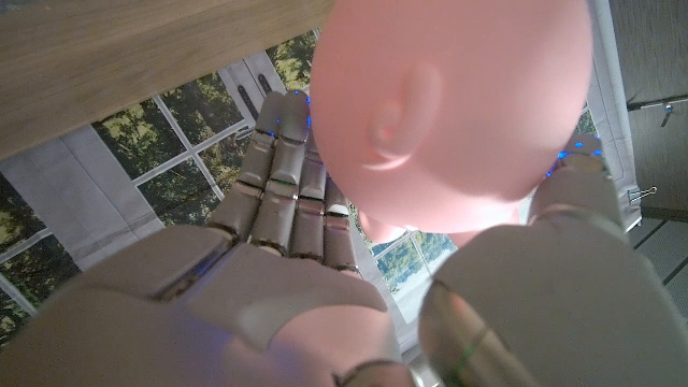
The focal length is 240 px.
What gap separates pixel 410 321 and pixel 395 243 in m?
0.209

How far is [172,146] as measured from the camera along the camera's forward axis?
46.0cm

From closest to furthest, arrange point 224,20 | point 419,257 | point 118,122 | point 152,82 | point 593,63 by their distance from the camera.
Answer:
point 224,20
point 152,82
point 118,122
point 419,257
point 593,63

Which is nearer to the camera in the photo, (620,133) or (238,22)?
(238,22)

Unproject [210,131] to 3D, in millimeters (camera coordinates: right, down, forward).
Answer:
(-271, -128, 473)

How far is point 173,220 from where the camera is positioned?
18.70 inches

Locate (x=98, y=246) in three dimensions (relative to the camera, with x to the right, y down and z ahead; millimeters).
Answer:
(-469, 77, 452)

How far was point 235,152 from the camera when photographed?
0.488 meters

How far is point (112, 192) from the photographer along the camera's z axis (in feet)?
1.461

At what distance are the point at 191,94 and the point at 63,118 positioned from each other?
17.8 centimetres

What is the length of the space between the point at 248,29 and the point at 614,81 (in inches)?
39.88

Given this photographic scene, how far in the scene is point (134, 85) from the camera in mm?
376

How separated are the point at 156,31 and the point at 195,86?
16.6 centimetres

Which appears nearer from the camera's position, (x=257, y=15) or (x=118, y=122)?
(x=257, y=15)

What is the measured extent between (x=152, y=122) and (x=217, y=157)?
0.399 ft

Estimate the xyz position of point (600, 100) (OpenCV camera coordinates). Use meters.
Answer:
(0.750, -0.279, 0.715)

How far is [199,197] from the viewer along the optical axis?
48.1 cm

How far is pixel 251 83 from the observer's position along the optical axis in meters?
0.479

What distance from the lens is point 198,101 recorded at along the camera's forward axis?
1.512 feet

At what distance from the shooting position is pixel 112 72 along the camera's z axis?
0.327m

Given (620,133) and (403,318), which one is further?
(620,133)

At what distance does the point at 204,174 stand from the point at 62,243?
0.871 ft

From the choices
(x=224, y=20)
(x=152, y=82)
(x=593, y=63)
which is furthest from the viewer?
(x=593, y=63)
